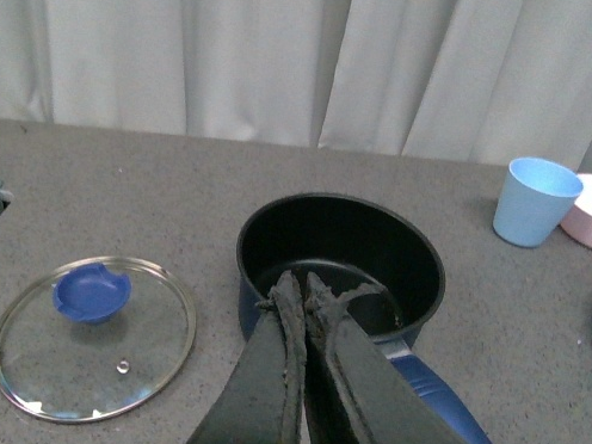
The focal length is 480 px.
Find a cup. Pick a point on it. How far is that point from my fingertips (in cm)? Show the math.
Where the fingertips would meet: pixel (297, 286), depth ~ 10.2 cm
Cup: pixel (524, 222), depth ~ 53.4 cm
Forward = object depth - fingertip depth = 53.4 - 10.2 = 43.2 cm
Right of the fingertips ~ 30.1 cm
Down from the fingertips ~ 0.7 cm
Total distance = sqrt(forward**2 + right**2 + down**2) = sqrt(43.2**2 + 30.1**2 + 0.7**2) = 52.7 cm
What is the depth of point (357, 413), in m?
0.065
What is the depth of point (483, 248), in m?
0.552
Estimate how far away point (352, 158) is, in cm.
69.9
